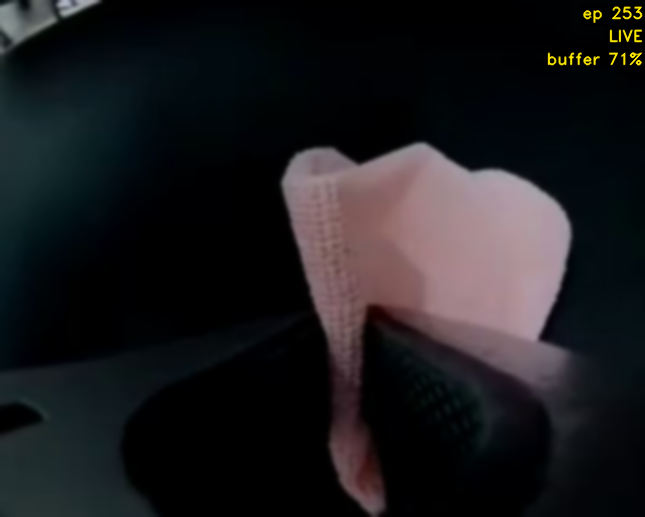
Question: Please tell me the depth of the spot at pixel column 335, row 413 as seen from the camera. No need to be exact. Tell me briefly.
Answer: 13 cm.

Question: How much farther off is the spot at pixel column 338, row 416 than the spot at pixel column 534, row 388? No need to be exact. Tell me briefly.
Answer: 7 cm behind.

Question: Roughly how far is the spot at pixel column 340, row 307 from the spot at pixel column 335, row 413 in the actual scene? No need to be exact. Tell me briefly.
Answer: My estimate is 5 cm.

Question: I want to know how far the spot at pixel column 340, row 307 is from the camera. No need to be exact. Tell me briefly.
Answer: That's 11 cm.

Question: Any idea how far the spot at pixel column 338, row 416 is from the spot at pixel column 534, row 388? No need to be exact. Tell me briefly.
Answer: My estimate is 8 cm.

